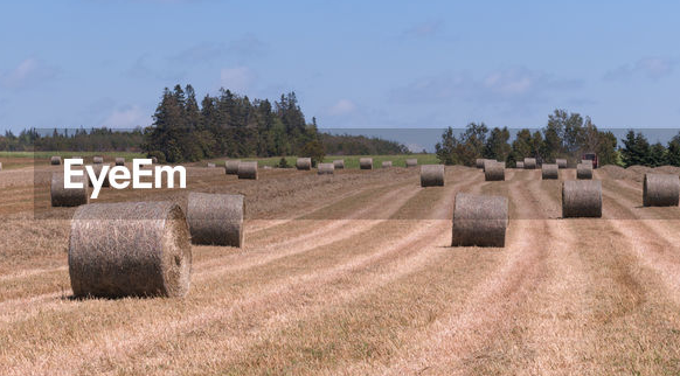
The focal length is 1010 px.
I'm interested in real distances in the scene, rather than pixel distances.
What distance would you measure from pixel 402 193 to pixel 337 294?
1653 inches

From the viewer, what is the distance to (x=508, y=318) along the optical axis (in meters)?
15.0

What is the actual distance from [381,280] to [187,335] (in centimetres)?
721

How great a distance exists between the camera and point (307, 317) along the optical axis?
48.1 ft

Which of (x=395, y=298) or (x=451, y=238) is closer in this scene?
(x=395, y=298)

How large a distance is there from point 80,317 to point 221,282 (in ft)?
17.9

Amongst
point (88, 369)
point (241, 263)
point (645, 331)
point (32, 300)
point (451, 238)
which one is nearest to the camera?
point (88, 369)

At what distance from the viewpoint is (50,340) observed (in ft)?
40.8

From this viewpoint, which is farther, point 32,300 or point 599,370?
point 32,300

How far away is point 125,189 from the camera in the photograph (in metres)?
60.4

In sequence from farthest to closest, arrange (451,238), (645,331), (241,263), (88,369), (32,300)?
(451,238), (241,263), (32,300), (645,331), (88,369)

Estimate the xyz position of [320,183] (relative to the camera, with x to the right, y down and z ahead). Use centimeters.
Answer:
(-135, -27, 6818)

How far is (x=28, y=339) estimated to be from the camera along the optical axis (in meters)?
12.5

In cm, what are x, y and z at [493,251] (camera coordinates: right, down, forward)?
(406, 169, 2742)

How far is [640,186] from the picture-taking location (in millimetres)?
66915

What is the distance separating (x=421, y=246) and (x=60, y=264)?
1030 cm

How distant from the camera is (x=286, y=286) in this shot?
18.5m

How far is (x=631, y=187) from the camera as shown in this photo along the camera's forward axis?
64.3 metres

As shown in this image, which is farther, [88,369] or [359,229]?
[359,229]

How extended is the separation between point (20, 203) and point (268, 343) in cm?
3572

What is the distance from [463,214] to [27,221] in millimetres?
14323

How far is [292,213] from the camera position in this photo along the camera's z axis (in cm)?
4506

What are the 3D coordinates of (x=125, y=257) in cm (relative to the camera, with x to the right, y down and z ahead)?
(-363, 118, 1692)
